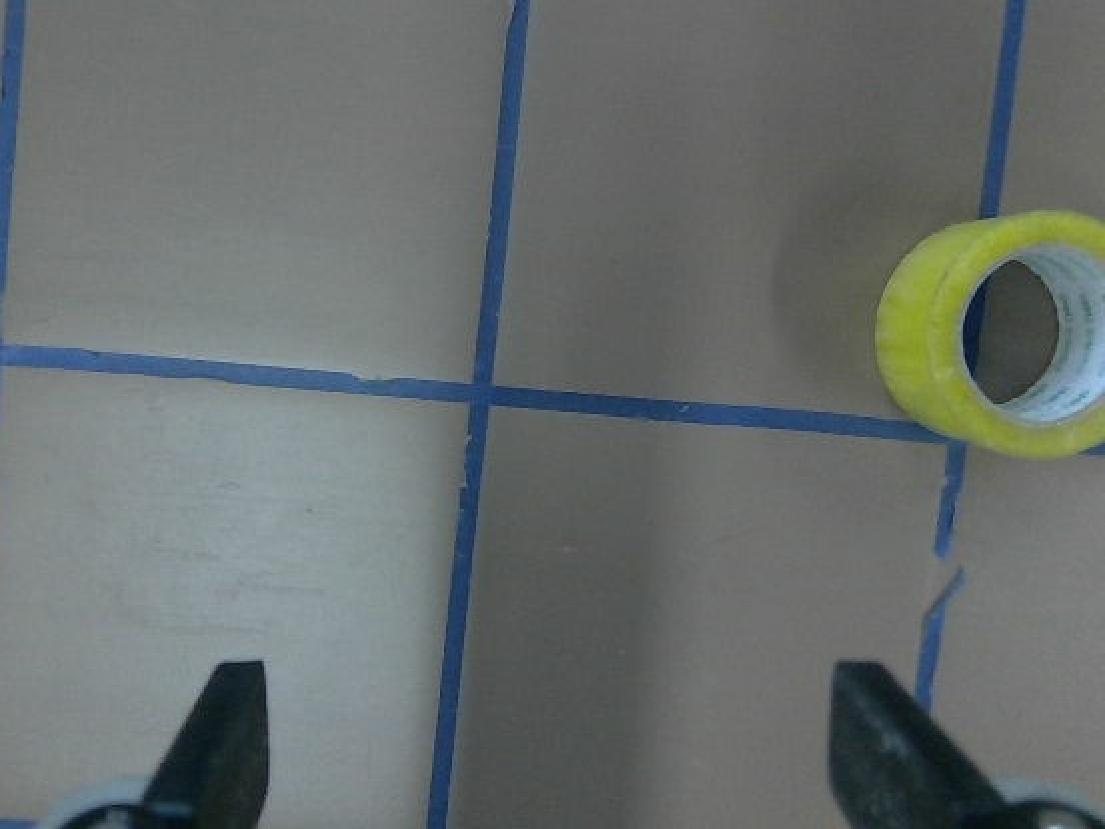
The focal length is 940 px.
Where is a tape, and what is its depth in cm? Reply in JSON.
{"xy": [1053, 419], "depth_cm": 42.9}
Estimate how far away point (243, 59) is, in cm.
43.5
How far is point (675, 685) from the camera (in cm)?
48.1
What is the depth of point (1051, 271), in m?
0.452
